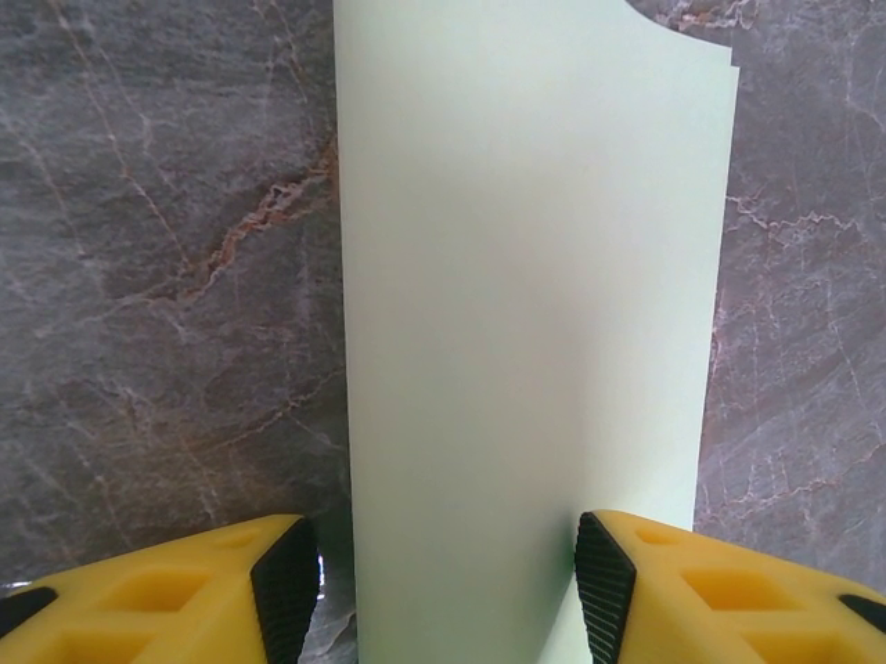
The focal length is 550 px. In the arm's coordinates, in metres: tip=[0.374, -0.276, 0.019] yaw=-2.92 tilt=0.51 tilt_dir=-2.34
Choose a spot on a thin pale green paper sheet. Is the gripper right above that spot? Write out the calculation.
Thin pale green paper sheet: pixel (533, 145)
Where the gripper would land: (433, 523)
Gap right in the image ≈ 0.020 m
Gap up in the image ≈ 0.065 m
Image right, in the arm's axes = (cos(yaw), sin(yaw)) = (cos(-2.92), sin(-2.92)) = (-0.976, -0.220)
Image up, in the arm's axes = (-sin(yaw), cos(yaw)) = (0.220, -0.976)
Move = gap right * image right + gap up * image up = 0.020 * (-0.976, -0.220) + 0.065 * (0.220, -0.976) = (-0.005, -0.068) m
Goal = tip + move = (0.374, -0.276) + (-0.005, -0.068) = (0.369, -0.344) m
Length of the move = sqrt((-0.005)^2 + (-0.068)^2) = 0.068 m
Lined up (within 0.02 m)? 0.068 >= 0.02, so no
